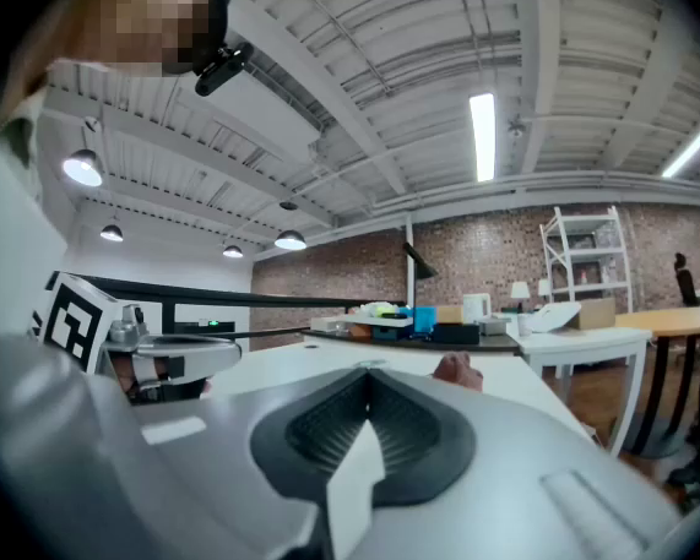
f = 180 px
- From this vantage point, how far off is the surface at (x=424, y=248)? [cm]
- 296.0 cm
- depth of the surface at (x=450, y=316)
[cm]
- 75.2 cm
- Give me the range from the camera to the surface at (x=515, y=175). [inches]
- 68.7 in
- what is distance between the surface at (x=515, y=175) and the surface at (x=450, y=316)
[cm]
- 259.1 cm
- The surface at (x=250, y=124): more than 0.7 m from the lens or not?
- yes
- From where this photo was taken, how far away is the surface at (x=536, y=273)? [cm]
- 187.6 cm
